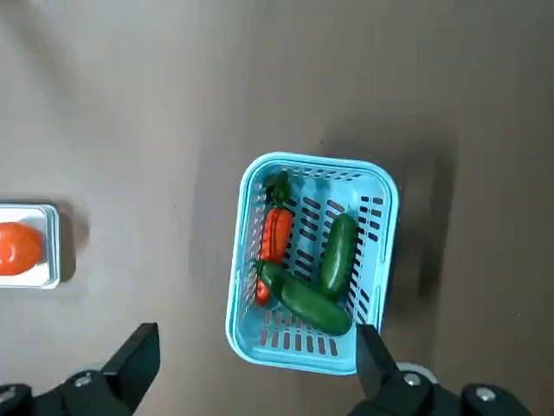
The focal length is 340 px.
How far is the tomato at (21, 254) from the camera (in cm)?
54.1
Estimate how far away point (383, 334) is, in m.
0.58
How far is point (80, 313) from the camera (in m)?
0.61
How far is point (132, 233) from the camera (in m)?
0.59
